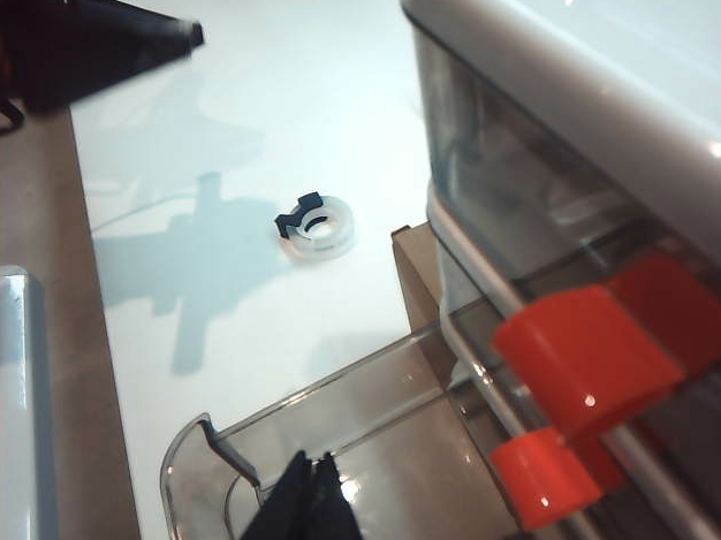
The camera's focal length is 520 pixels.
What's the distance to pixel column 220, row 267 from the camera position?
Close to 0.388 metres.

I want to know how far pixel column 220, row 267 is from the tape at column 318, row 229.
That's roughly 0.077 metres.

Is the tape at column 318, row 229 at less than 0.95 metres from the camera? Yes or no?
Yes.

